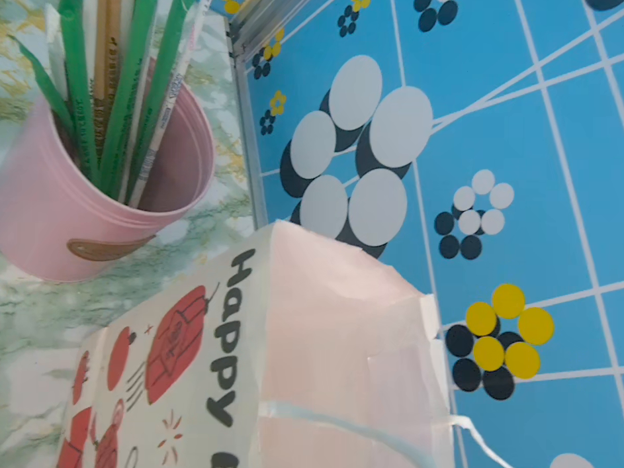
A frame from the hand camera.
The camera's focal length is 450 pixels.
Tell me the distance from the viewpoint to the spot at pixel (72,392). Answer in inches. Format: JSON
Answer:
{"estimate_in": 12.9}
What's the distance to the printed paper bag at (153,433) from the camera position (inches)? Format: JSON
Answer:
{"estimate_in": 7.9}
Please report the distance between the lens and the spot at pixel (310,1). Answer in inches. Format: JSON
Answer:
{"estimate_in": 22.7}
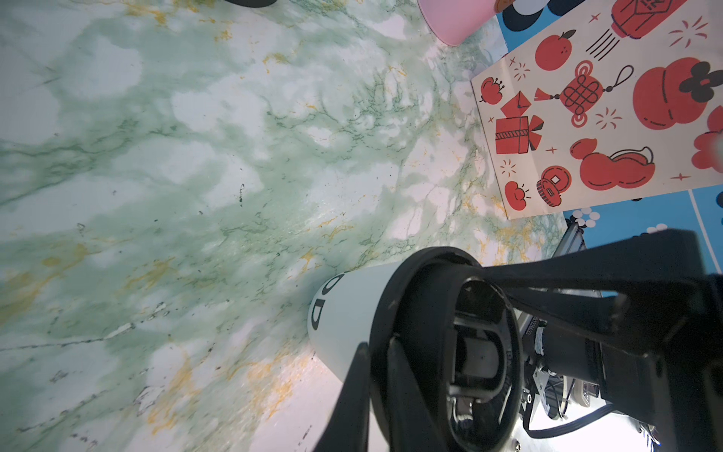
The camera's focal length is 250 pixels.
Tell me the distance from the viewpoint to the takeout coffee at (343,313). Answer in inches. Format: JSON
Answer:
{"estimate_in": 5.5}
What's the distance to the spot at pixel (624,221) from the camera position (inches)? Format: JSON
Answer:
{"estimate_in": 20.2}
Please report the distance between the lens and the spot at pixel (343,104). Answer in inches. Format: JSON
Answer:
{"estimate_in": 9.3}
